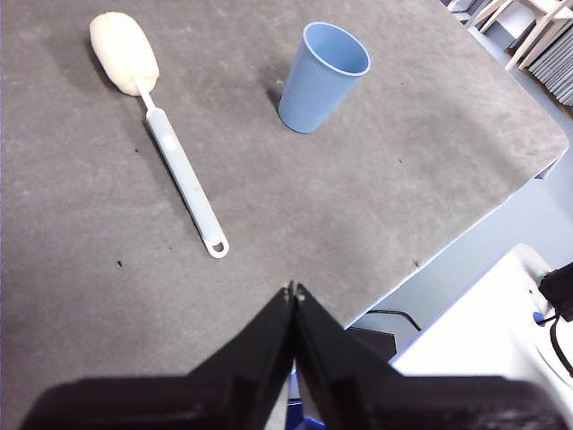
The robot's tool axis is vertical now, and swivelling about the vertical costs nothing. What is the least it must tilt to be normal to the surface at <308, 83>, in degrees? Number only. 76
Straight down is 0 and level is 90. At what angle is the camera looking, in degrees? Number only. 40
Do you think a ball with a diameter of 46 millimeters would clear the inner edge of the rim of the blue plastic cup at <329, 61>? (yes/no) yes
